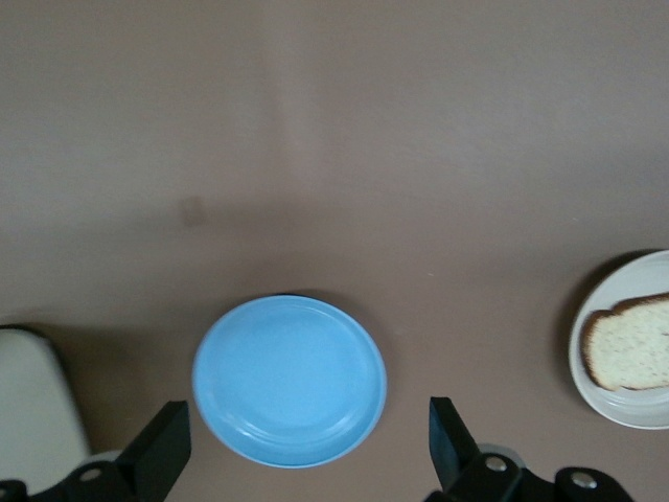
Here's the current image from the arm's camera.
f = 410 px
Find the bread slice and give the pixel. It may not be in the frame, in which case answer "skip". (630, 357)
Estimate how far from the lens pixel (626, 416) is. Use cm. 43.4
is the camera less than 70 cm away from pixel (320, 188)
True or false? True.
